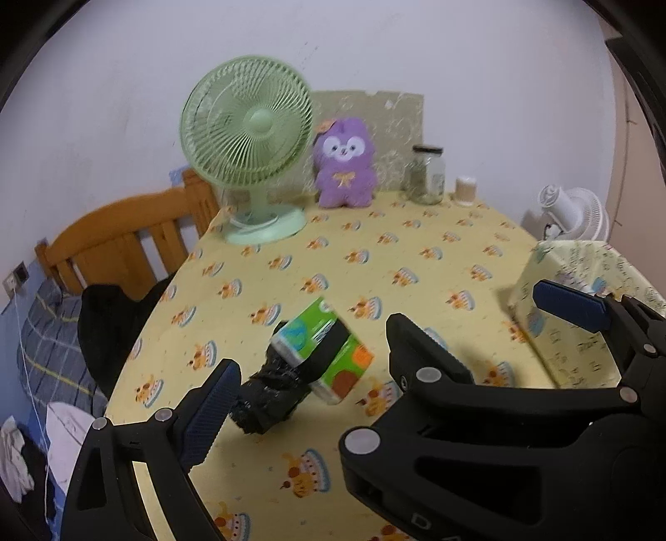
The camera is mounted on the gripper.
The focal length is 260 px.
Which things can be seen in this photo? There are two fans, a purple plush toy, a glass jar, a small pale cup-like object, a green box with a black strap, a patterned box, a covered table, a wooden headboard and some cloth items.
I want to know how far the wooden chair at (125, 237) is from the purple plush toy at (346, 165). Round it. Approximately 69 cm.
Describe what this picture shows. A black gripper reaches over a table with a yellow patterned cover, where a green package with a black strap lies in front of a fan, a purple plush toy and a jar.
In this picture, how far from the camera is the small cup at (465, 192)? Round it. Its depth is about 54 cm.
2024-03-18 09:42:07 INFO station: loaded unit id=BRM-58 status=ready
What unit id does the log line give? BRM-58
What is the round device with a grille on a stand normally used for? Blowing air to cool people
